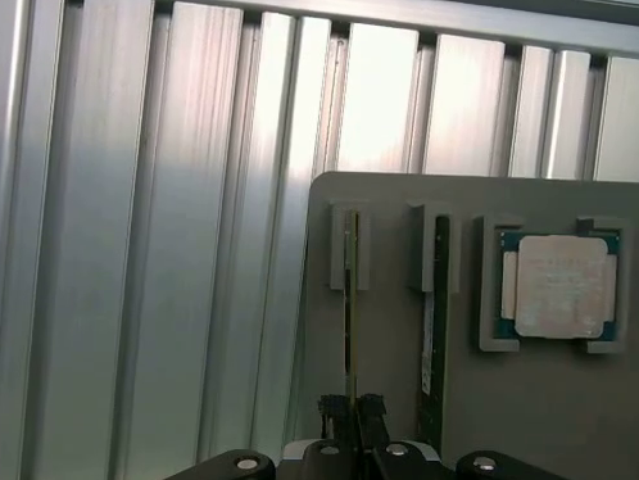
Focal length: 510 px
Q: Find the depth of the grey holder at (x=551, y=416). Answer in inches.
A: 8.8 inches.
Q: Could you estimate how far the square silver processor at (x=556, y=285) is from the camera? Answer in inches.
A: 8.3 inches.
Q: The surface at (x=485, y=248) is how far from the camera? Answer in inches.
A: 8.4 inches.
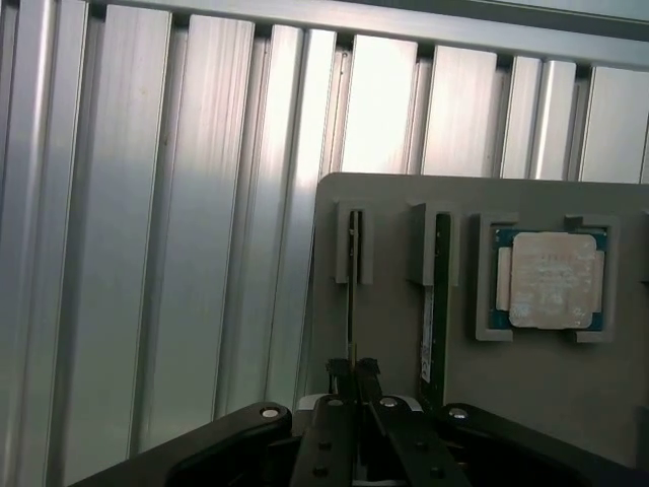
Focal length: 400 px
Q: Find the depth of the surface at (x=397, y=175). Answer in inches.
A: 7.4 inches.
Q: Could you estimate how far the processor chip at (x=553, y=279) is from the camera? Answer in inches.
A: 7.0 inches.
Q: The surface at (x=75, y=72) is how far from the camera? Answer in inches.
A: 7.5 inches.
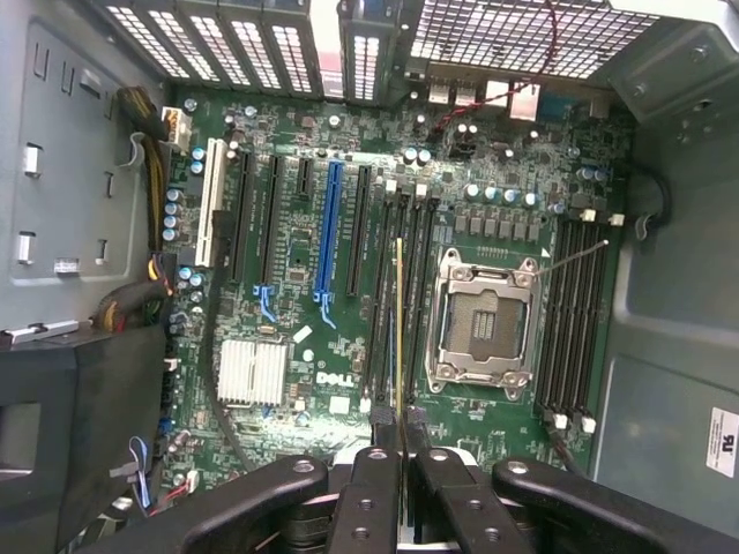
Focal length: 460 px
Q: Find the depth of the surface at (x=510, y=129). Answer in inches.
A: 12.4 inches.
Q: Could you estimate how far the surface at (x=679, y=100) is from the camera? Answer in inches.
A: 9.4 inches.
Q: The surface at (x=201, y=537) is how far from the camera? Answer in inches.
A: 3.0 inches.
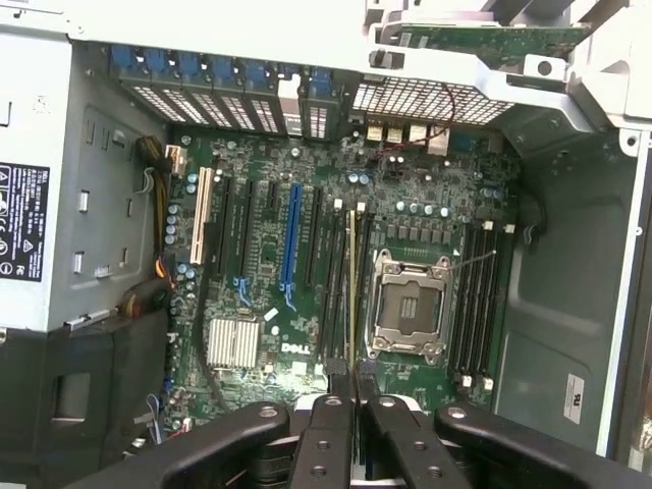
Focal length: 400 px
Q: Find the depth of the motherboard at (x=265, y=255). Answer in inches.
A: 14.6 inches.
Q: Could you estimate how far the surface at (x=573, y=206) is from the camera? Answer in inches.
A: 11.6 inches.
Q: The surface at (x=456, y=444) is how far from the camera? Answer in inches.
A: 3.8 inches.
